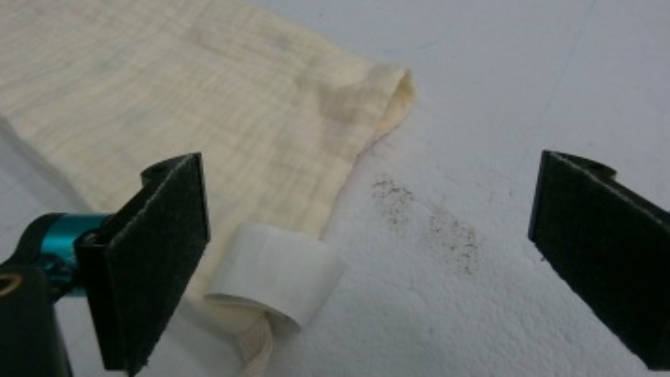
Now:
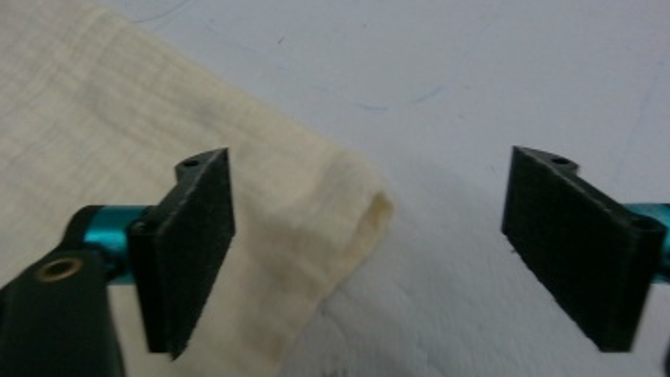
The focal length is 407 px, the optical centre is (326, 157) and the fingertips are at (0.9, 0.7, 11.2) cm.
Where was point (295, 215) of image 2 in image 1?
[356, 86]
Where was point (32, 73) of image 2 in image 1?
[147, 23]
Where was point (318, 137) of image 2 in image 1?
[360, 57]
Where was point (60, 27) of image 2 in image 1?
out of view
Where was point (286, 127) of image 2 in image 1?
[341, 46]
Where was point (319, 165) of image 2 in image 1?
[364, 69]
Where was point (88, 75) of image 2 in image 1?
[191, 24]
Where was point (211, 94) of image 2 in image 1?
[287, 29]
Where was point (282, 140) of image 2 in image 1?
[340, 51]
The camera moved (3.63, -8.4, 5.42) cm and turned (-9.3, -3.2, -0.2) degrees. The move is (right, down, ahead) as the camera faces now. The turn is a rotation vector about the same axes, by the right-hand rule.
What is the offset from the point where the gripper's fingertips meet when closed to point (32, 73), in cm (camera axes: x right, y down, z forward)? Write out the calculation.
In image 1: (147, 23)
Lens distortion: small
Corrected for the turn = (147, 23) rotated by (9.3, 3.2, 0.2) degrees = (163, -51)
Parallax in x = 163 - 32 = 131 px
Pixels from centre = 163 - 326 = -163 px
Depth = (focal length * move right - pixels from centre * move ahead) / parallax = (407 * 3.63 - (-163) * 5.42) / 131 = (1477.41 - (-883.46)) / 131 = 2360.87 / 131 = 18.0 cm
Right of the camera = (x - centre x) * depth / focal length = (32 - 326) * 18.0 / 407 = -13.0 cm
Down from the camera = (y - centre y) * depth / focal length = (73 - 157) * 18.0 / 407 = -3.7 cm
Offset = (right, down, depth) - fingertips = (-13.0, -3.7, 18.0) - (0.9, 0.7, 11.2) = (-13.9, -4.4, 6.8) cm
Would closing now pinch that exact spot? no
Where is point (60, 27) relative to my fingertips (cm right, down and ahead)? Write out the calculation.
In image 1: out of view, so can't triangulate
Depth: about 18.4 cm
Right of the camera = (x - centre x) * depth / focal length = (60 - 326) * 18.4 / 407 = -12.0 cm
Down from the camera = (y - centre y) * depth / focal length = (27 - 157) * 18.4 / 407 = -5.9 cm
Offset = (right, down, depth) - fingertips = (-12.0, -5.9, 18.4) - (0.9, 0.7, 11.2) = (-12.9, -6.6, 7.2) cm
Would closing now pinch that exact spot? no
